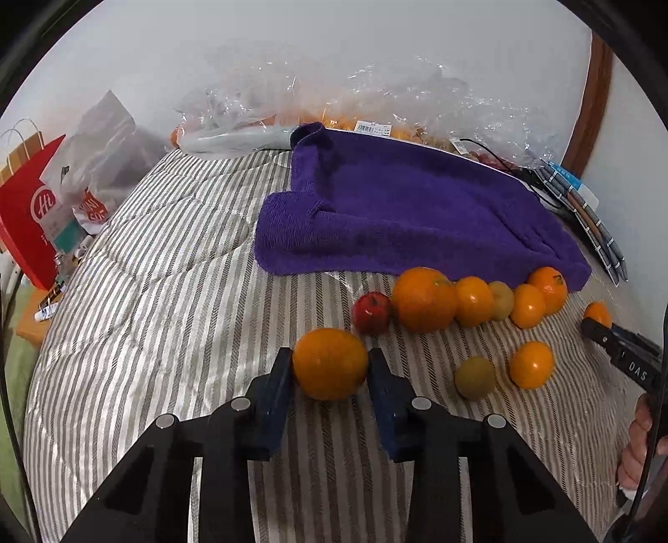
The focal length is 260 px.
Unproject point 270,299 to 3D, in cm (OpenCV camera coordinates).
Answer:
(-3.7, 0.6, 15.3)

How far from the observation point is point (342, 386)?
0.330 ft

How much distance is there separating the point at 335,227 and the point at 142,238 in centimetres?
17.0

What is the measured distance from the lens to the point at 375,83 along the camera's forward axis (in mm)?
347

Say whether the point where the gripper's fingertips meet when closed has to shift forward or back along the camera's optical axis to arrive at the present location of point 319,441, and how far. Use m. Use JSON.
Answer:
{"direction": "back", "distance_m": 0.027}

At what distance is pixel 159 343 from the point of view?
0.123 m

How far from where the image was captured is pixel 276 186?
0.241m

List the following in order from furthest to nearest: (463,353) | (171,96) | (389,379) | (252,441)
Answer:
(171,96)
(463,353)
(389,379)
(252,441)

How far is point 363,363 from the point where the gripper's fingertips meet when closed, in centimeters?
3.0

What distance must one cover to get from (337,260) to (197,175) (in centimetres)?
21.5

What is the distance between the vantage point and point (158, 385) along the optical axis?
10.8cm

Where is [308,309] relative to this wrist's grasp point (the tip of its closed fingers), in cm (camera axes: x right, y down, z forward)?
(-1.3, -2.3, 2.2)

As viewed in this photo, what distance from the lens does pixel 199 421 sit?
0.069m

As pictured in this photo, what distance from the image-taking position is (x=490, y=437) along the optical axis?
0.181ft

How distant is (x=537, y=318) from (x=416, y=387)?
11.4 centimetres

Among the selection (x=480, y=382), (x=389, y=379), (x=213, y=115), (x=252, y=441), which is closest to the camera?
(x=252, y=441)

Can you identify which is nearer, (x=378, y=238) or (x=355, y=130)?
(x=378, y=238)

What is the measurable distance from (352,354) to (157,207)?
0.240m

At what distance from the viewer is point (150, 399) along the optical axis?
0.102 m

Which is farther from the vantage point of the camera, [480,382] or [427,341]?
[427,341]

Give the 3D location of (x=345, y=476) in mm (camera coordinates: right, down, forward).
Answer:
(7, 84, 93)

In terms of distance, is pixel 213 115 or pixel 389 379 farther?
pixel 213 115

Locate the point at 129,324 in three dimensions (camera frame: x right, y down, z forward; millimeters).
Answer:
(-129, 23, 127)

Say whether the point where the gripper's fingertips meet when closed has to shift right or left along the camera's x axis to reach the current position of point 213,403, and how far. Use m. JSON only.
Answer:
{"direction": "left", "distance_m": 0.057}

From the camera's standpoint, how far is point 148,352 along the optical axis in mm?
119

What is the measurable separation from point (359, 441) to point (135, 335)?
0.142 metres

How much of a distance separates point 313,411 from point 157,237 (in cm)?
18.5
